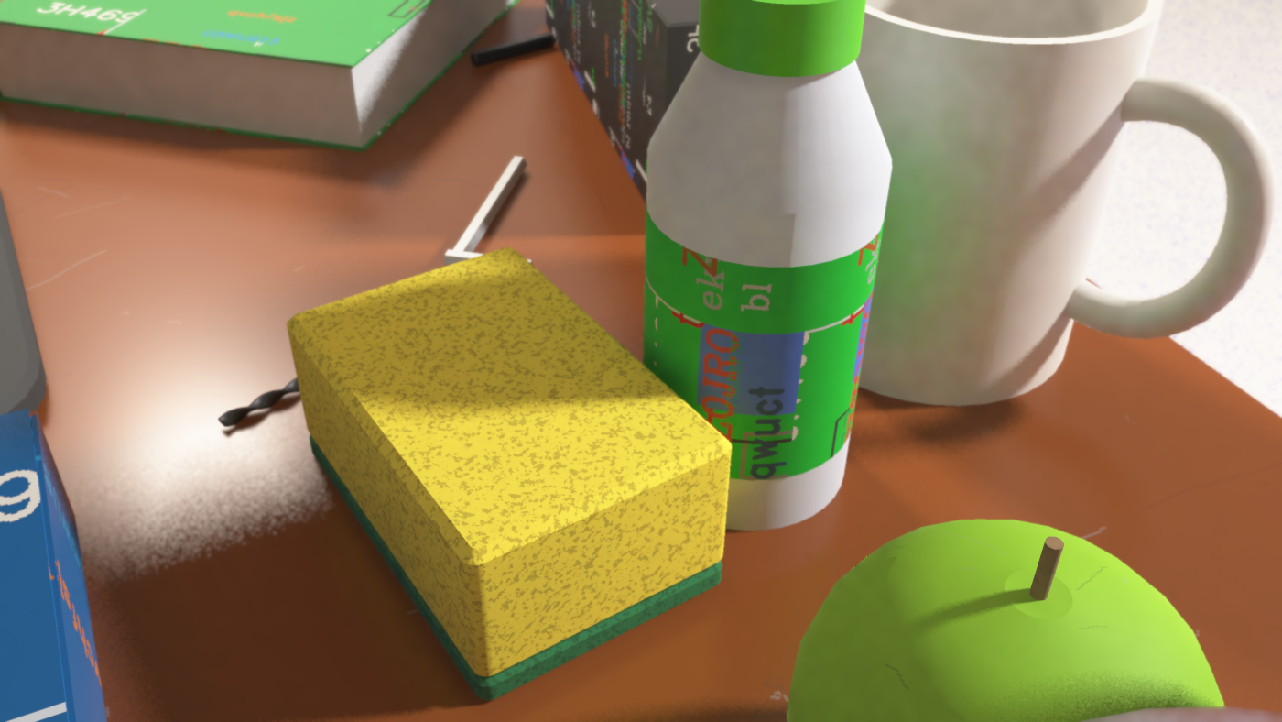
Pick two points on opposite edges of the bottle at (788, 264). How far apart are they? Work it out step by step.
Physical span ~ 4.6 cm
Opposite edges: (644, 262), (875, 266)
Span in the image = sqrt((875 - 644)**2 + (266 - 262)**2) = 231 px
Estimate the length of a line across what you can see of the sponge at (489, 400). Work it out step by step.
Physical span ~ 9.4 cm
Opposite edges: (406, 278), (640, 624)
Span in the image = sqrt((640 - 406)**2 + (624 - 278)**2) = 418 px
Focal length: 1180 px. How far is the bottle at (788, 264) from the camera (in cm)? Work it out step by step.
Depth = focal length * physical span / span in the image = 1180 * 4.6 / 231 = 23.5 cm
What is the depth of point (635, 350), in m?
0.315
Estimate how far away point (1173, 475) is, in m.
0.277
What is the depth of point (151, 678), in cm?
22.6
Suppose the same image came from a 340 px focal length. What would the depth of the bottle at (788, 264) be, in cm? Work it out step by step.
Depth = focal length * physical span / span in the image = 340 * 4.6 / 231 = 6.8 cm
